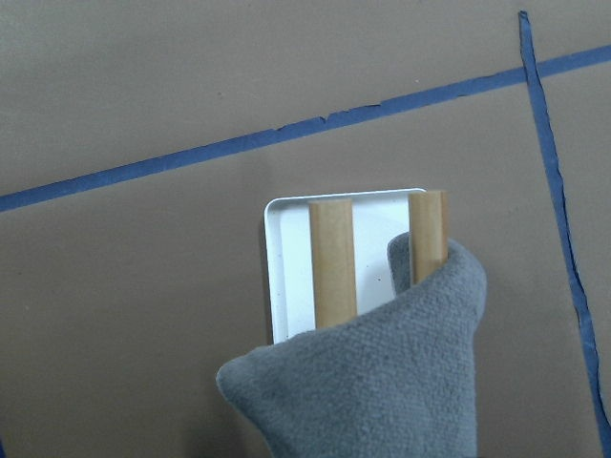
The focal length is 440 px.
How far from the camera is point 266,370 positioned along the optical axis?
0.157m

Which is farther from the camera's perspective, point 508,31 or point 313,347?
point 508,31

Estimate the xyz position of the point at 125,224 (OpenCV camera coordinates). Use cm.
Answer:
(-11.8, -0.4, 29.0)

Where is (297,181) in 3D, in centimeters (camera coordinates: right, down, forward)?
(-0.6, -3.2, 28.7)

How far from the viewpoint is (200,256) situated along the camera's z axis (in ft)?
0.954

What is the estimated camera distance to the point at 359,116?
0.284m

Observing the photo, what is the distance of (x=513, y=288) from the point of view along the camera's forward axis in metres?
0.289

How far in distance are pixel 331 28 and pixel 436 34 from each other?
66mm

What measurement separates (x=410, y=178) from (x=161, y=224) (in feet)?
0.539

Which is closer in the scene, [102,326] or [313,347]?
[313,347]

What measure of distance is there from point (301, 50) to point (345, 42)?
2.8 cm

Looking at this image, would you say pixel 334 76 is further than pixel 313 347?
Yes

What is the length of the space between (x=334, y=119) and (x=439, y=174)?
0.076 m

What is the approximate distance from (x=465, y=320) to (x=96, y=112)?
0.255m

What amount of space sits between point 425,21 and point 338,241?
19.2cm

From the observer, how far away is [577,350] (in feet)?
0.954

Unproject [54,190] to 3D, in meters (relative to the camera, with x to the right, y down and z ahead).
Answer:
(-0.164, -0.027, 0.289)

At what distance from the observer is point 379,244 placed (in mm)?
288

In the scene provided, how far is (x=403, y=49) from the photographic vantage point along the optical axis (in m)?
0.281

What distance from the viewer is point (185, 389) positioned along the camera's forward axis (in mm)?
296

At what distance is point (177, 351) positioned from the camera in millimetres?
295
